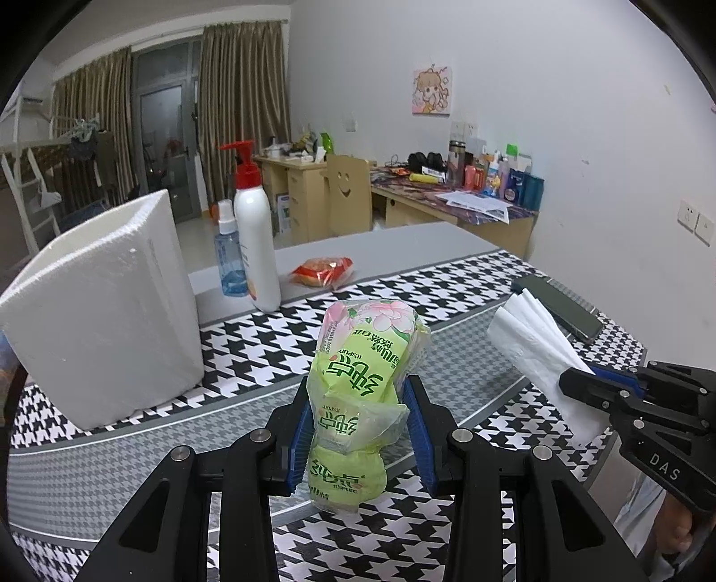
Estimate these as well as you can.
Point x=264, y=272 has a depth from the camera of 29.1cm.
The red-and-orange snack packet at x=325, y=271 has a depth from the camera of 36.0cm.
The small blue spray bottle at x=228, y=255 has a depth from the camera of 31.7cm.
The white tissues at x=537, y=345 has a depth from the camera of 15.2cm.
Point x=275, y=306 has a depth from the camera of 31.9cm.
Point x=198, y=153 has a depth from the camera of 263.4cm.
